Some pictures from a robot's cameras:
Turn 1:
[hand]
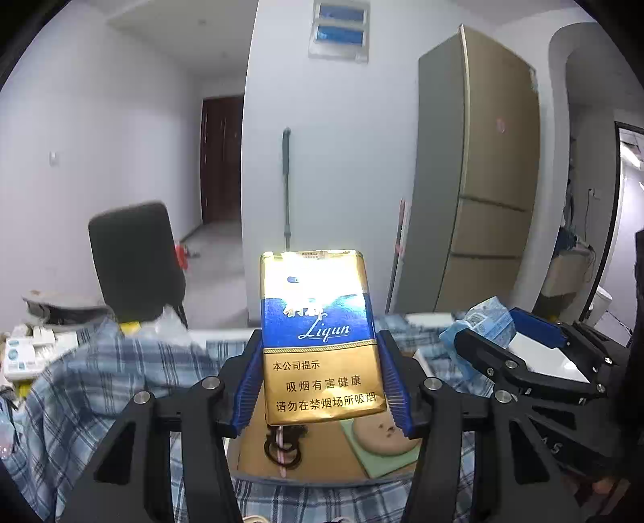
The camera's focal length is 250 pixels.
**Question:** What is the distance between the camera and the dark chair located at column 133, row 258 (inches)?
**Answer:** 29.2 inches

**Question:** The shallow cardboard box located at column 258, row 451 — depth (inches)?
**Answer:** 8.5 inches

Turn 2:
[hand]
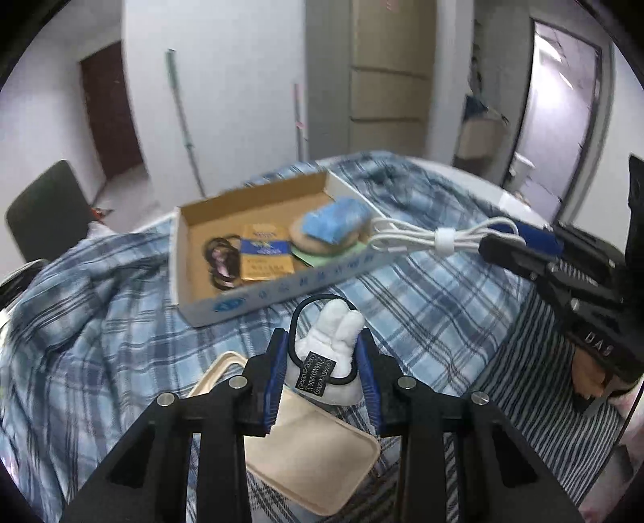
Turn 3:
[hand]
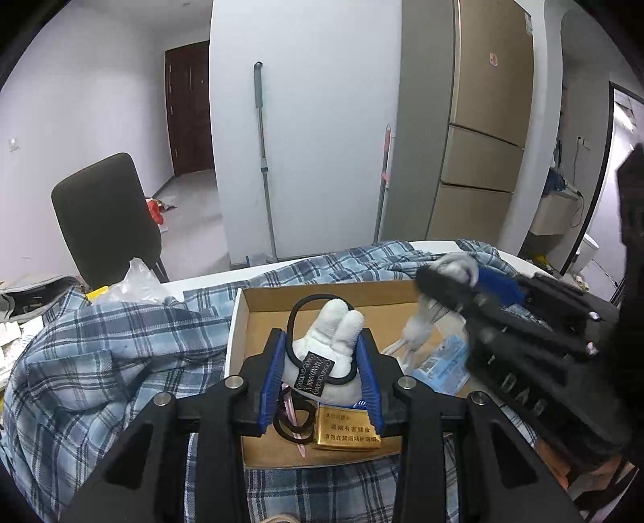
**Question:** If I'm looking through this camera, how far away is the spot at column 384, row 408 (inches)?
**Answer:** 2.8 inches

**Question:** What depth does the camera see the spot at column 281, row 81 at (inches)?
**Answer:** 35.6 inches

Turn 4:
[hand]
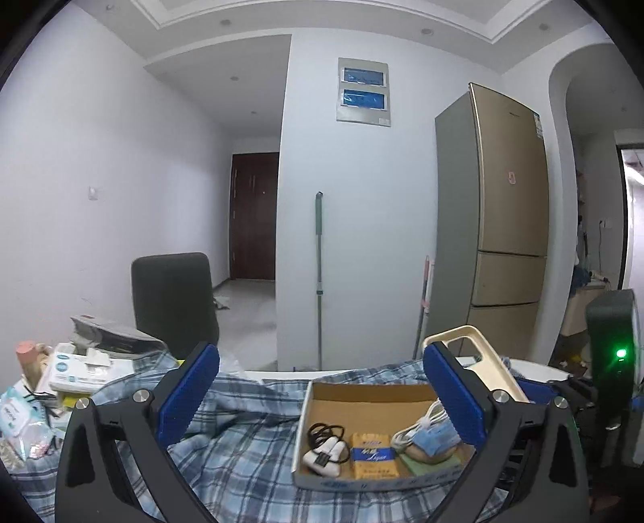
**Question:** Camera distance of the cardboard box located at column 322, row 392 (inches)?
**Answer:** 14.9 inches

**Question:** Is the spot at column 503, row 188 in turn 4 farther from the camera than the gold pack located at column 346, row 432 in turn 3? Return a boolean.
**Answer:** true

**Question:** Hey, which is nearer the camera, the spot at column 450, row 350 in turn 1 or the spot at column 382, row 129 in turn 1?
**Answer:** the spot at column 450, row 350 in turn 1

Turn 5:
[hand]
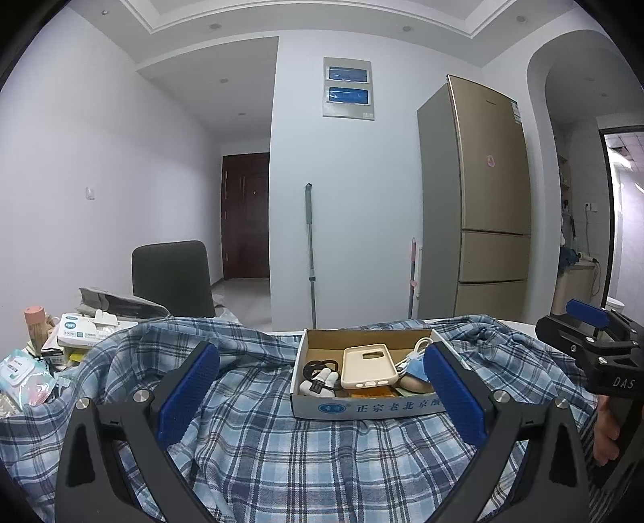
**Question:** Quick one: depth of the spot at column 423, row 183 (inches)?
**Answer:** 54.8 inches

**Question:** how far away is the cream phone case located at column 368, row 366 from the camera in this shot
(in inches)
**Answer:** 12.9 inches

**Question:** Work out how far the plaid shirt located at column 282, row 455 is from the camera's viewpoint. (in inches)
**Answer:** 8.0 inches

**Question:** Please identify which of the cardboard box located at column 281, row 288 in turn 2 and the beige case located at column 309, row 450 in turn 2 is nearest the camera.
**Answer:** the beige case

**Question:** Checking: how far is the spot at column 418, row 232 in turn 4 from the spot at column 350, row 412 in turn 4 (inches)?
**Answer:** 49.3 inches

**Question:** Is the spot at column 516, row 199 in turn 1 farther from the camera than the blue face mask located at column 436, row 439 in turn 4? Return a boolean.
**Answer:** true

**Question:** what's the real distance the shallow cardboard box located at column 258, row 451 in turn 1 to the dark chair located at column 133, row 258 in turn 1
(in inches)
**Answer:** 34.2 inches

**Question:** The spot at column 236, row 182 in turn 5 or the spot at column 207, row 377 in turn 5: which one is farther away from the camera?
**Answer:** the spot at column 236, row 182 in turn 5

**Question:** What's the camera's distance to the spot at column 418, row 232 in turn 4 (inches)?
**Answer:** 54.7 inches

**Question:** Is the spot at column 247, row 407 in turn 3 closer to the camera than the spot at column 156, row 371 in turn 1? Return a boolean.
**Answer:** true

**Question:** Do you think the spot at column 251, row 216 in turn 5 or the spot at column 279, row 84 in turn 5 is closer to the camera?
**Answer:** the spot at column 279, row 84 in turn 5

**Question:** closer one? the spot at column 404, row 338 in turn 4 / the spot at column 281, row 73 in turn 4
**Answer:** the spot at column 404, row 338 in turn 4

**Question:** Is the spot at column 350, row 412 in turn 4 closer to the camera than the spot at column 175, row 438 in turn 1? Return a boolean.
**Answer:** false

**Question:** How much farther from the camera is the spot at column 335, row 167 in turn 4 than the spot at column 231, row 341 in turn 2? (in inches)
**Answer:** 43.7 inches

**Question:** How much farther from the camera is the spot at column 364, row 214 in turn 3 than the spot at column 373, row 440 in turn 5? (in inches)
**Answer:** 48.3 inches

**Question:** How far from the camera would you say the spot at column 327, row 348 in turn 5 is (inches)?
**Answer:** 17.1 inches

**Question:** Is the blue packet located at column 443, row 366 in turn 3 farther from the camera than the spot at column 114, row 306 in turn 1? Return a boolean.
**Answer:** false

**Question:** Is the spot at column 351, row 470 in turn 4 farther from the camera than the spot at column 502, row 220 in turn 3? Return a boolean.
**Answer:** false

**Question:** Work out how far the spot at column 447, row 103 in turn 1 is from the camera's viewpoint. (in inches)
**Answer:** 32.2 inches

